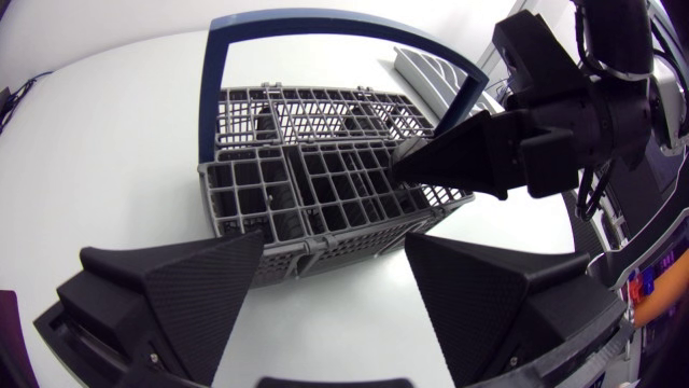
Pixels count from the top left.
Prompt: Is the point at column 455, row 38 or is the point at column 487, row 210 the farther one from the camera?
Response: point at column 455, row 38

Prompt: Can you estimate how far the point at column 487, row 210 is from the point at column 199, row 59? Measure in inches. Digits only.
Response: 25

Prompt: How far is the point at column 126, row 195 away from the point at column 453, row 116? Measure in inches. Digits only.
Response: 14

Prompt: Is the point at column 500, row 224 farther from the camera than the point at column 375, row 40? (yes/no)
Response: No

